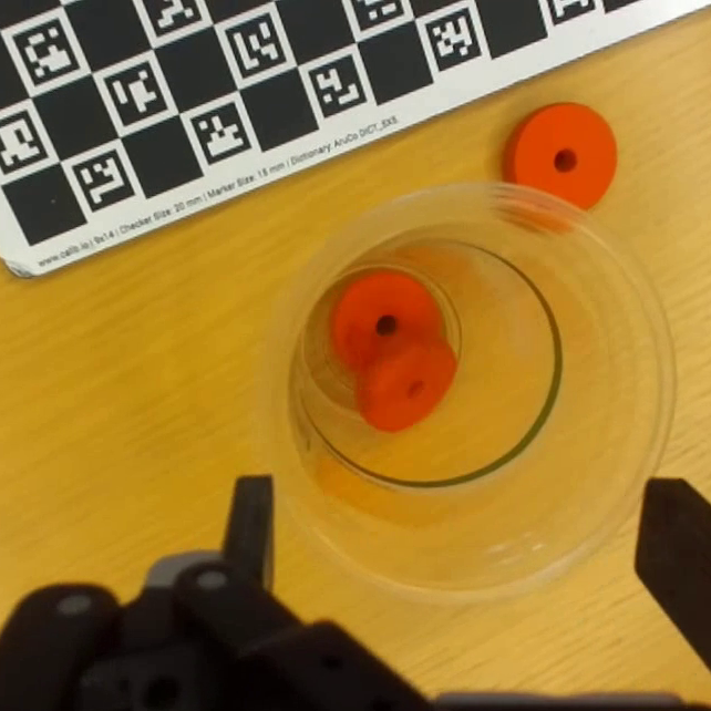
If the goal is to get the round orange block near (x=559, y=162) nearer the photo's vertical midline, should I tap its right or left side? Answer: right
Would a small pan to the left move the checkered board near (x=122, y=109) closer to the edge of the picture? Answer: no
